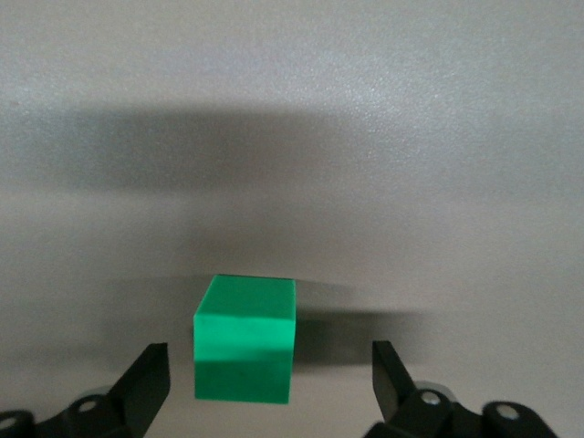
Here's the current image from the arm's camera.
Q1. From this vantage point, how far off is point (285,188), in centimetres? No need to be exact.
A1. That's 14 cm.

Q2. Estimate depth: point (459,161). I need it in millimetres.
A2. 136 mm.

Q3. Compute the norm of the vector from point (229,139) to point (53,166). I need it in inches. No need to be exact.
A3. 3 in or so.

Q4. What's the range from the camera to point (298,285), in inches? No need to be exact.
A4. Its depth is about 6 in.

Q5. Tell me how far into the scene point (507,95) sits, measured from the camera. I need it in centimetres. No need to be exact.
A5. Around 13 cm.

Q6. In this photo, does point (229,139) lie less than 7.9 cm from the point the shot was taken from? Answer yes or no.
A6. no

